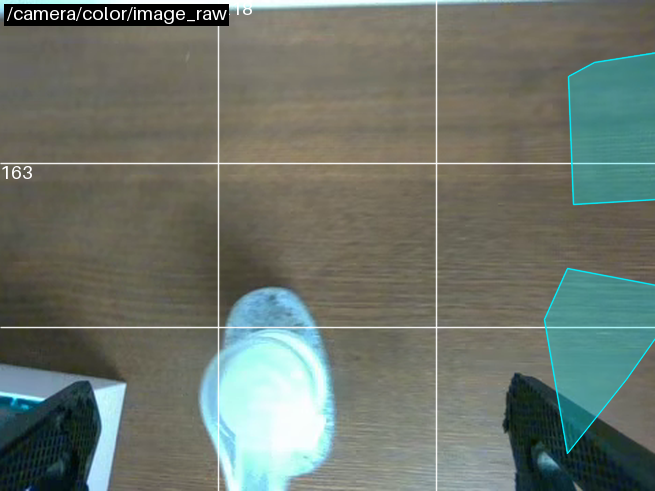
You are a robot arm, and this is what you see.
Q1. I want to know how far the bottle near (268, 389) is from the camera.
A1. Estimated at 12.7 cm.

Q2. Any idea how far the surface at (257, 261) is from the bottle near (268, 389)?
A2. Looks like 18.5 cm.

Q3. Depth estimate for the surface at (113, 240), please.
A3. Around 30.8 cm.

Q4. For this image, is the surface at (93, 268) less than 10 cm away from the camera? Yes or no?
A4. No

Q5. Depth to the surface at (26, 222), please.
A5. 30.9 cm.

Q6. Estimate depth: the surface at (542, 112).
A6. Estimated at 33.6 cm.

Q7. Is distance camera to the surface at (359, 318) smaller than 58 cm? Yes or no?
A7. Yes

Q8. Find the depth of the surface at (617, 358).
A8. It's about 29.9 cm away.

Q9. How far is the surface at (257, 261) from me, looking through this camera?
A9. I'd say 30.7 cm.

